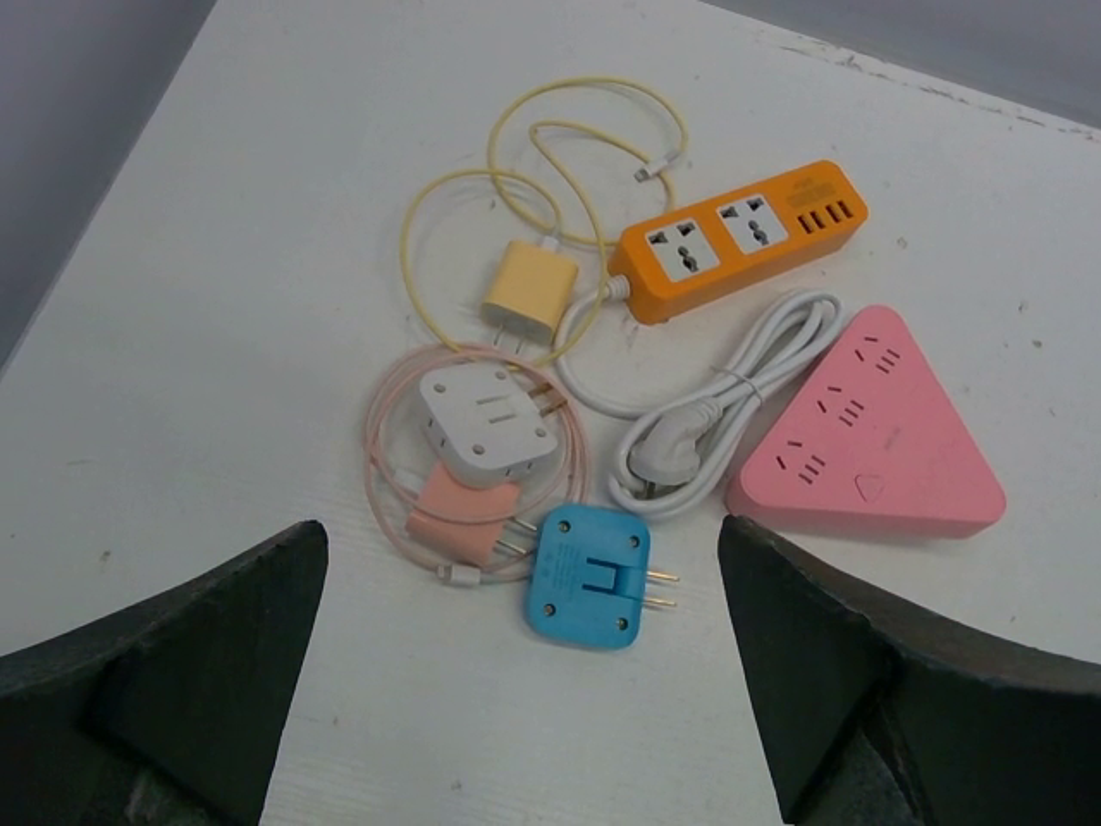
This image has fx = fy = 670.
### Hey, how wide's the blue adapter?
About 5.6cm

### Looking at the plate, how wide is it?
No plate in view

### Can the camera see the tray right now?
No

